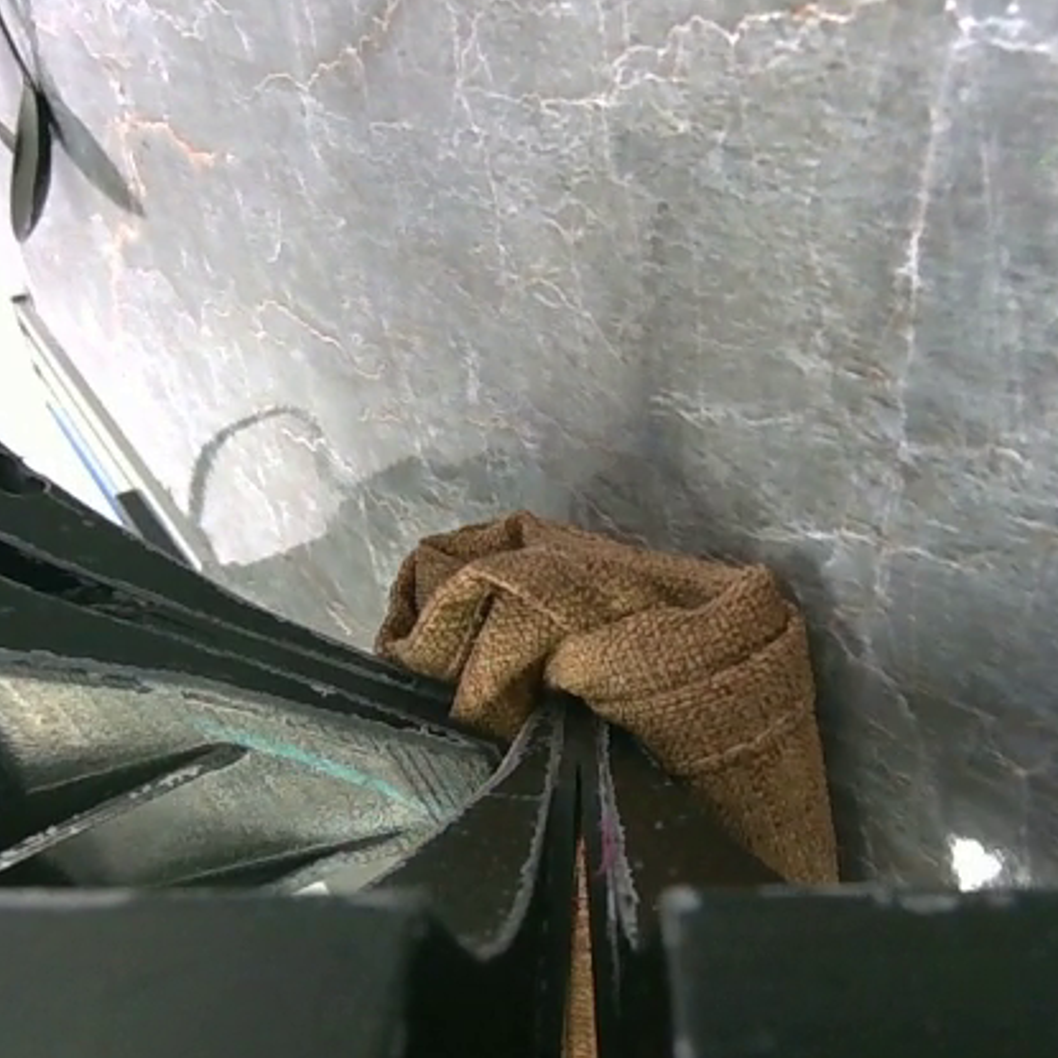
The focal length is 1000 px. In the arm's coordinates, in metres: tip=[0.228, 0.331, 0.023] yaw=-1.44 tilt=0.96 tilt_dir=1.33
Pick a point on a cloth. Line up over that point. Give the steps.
Cloth: at (513, 608)
Where the gripper would land: (584, 712)
Offset right in the image ≈ 0.005 m (measured in the arm's xy plane; from this camera angle, the point appears left of the landing spot)
Offset up in the image ≈ 0.027 m
Image right, in the arm's axes = (cos(yaw), sin(yaw)) = (cos(-1.44), sin(-1.44)) = (0.130, -0.991)
Image up, in the arm's axes = (-sin(yaw), cos(yaw)) = (0.991, 0.130)
Move = offset right * image right + offset up * image up = 0.005 * (0.130, -0.991) + 0.027 * (0.991, 0.130) = (0.027, -0.001) m
Goal = tip + move = (0.228, 0.331) + (0.027, -0.001) = (0.255, 0.330) m
Distance to move = sqrt(0.027^2 + (-0.001)^2) = 0.027 m
Lined up to begin with (within 0.02 m)? 0.027 >= 0.02, so no
